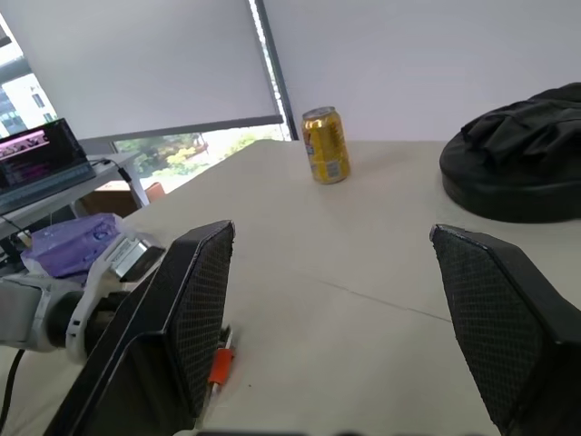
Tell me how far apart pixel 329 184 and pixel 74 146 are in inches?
40.54

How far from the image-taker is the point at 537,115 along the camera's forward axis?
1.360ft

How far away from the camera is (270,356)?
12.18 inches

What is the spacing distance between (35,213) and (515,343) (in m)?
1.27

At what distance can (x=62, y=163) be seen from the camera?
120.3 centimetres

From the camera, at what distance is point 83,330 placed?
0.932ft

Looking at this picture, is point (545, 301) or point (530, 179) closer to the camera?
point (545, 301)

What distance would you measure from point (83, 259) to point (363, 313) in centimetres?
42.2

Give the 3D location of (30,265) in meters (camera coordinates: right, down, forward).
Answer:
(-0.379, 0.071, 0.521)

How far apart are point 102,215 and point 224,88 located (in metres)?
0.67

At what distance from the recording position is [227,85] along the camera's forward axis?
1.09m

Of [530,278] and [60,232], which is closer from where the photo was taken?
[530,278]

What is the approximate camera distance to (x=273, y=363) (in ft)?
0.99

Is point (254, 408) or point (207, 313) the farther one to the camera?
point (254, 408)

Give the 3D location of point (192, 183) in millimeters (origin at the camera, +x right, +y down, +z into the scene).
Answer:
(-209, -74, 793)

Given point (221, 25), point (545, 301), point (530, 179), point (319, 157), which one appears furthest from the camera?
point (221, 25)

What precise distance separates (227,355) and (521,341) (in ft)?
0.93

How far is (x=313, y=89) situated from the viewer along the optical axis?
929mm

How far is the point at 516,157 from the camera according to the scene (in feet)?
1.26

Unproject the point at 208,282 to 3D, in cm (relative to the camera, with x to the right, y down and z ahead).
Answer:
(-1.7, 1.4, 7.7)

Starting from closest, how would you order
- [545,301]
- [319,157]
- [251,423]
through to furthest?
[545,301]
[251,423]
[319,157]

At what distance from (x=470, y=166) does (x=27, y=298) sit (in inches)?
18.22

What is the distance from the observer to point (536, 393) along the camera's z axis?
0.06 meters
